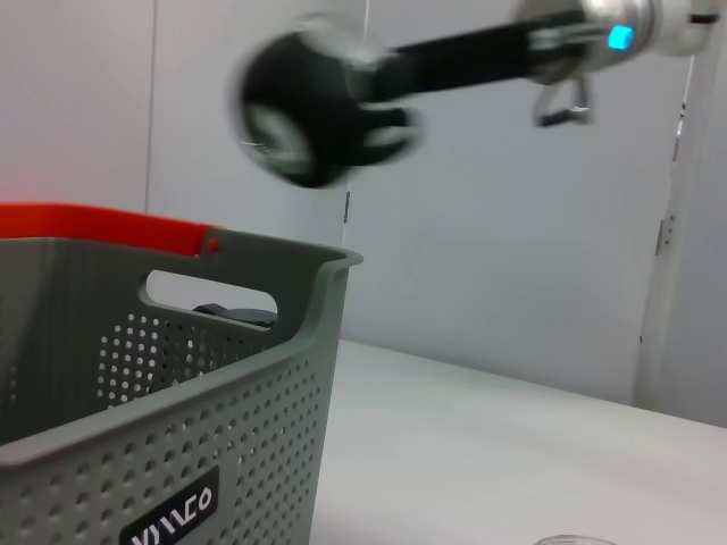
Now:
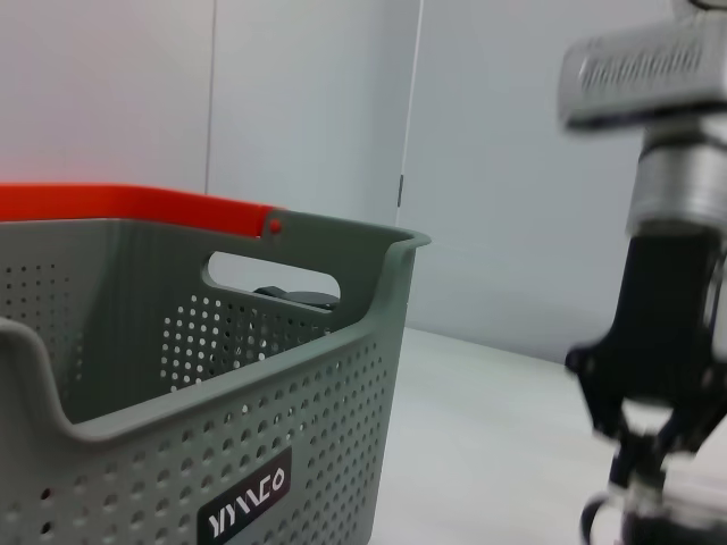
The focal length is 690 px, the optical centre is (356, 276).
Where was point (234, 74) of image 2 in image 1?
[175, 92]
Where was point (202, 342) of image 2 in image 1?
[140, 361]
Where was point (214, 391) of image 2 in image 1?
[135, 413]
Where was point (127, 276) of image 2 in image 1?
[63, 295]
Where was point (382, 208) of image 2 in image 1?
[328, 224]
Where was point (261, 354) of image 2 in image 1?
[200, 372]
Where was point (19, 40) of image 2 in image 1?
out of view
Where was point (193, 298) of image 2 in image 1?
[130, 316]
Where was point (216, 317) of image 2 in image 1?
[154, 335]
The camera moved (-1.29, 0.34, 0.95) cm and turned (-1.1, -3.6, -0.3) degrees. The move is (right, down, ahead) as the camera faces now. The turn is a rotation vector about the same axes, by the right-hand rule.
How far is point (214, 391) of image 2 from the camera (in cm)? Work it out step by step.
Match in image 1: (135, 413)
Lens distortion: small
Without the rotation = (135, 413) rotated by (1.1, 3.6, 0.3) degrees = (182, 396)
Parallax in x = 182 - 214 = -32 px
Pixels from centre = 182 - 356 = -174 px
Depth = (focal length × move right - pixels from centre × move ahead) / parallax = (690 × (-1.29) - (-174) × 0.95) / (-32) = (-890.1 - (-165.3)) / (-32) = -724.8 / (-32) = 22.6 cm
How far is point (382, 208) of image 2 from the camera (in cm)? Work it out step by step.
Match in image 1: (328, 224)
Lens distortion: small
Without the rotation = (328, 224) rotated by (1.1, 3.6, 0.3) degrees = (372, 211)
Parallax in x = 372 - 382 = -10 px
Pixels from centre = 372 - 356 = 16 px
Depth = (focal length × move right - pixels from centre × move ahead) / parallax = (690 × (-1.29) - 16 × 0.95) / (-10) = (-890.1 - 15.2) / (-10) = -905.3 / (-10) = 90.5 cm
